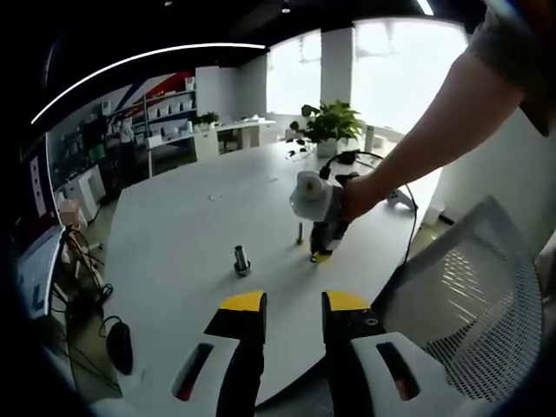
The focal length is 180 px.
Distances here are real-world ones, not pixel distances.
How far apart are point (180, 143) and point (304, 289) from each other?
5.374 metres

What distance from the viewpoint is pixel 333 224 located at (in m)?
0.297

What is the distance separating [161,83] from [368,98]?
534.1cm

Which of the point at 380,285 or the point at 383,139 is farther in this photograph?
the point at 383,139

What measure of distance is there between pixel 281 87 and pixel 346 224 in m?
4.242

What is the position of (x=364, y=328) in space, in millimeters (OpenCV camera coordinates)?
(36, 59, 75)

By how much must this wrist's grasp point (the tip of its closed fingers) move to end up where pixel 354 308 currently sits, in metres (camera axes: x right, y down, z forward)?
(0.039, 0.007, -0.030)

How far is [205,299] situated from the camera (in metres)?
0.287

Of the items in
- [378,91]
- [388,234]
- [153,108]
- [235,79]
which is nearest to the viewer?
[388,234]

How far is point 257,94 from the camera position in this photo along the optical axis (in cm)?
407.9

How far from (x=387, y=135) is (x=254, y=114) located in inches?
145.57

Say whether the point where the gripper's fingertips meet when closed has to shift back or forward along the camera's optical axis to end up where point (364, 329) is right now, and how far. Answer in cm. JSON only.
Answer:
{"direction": "back", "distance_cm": 5.0}

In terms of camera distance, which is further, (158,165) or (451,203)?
(158,165)

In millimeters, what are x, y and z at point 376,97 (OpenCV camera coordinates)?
(1194, -1624, 2057)

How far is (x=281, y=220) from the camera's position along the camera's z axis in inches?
19.88

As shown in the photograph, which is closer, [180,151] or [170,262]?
[170,262]

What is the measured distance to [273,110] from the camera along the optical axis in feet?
12.803

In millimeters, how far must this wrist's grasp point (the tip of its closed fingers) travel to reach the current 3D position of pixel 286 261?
262

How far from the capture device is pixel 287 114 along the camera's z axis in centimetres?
362.4

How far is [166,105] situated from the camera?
3.553 meters

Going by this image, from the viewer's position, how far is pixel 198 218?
1.665ft

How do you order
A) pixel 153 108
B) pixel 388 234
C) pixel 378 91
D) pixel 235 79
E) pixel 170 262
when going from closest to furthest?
pixel 170 262, pixel 388 234, pixel 378 91, pixel 153 108, pixel 235 79

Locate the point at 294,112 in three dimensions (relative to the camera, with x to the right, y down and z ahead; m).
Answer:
(0.050, -2.078, 3.460)

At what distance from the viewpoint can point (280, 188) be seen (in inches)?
26.69

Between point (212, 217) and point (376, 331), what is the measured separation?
0.524 meters

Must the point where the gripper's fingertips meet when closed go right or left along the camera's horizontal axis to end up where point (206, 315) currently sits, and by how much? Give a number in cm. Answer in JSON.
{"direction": "left", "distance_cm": 14.7}

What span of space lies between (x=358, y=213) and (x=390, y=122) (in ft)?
8.279
